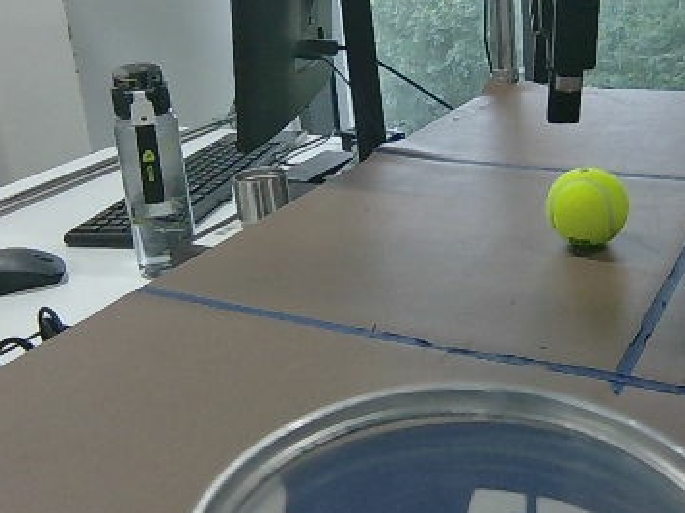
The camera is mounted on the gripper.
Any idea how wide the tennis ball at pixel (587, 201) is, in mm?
~66 mm
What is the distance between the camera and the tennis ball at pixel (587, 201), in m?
~0.730 m
